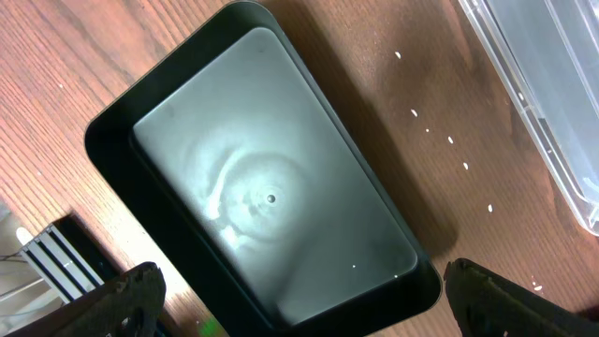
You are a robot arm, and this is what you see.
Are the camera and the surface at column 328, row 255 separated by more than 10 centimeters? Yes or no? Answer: yes
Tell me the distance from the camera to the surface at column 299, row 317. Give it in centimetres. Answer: 30.4
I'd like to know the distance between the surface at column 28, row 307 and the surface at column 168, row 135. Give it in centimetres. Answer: 28.6
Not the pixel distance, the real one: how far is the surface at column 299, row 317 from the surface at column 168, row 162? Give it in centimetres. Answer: 19.8
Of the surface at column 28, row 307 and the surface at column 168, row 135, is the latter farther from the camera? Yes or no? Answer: no
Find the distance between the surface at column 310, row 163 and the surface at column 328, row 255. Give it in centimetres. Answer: 8.9
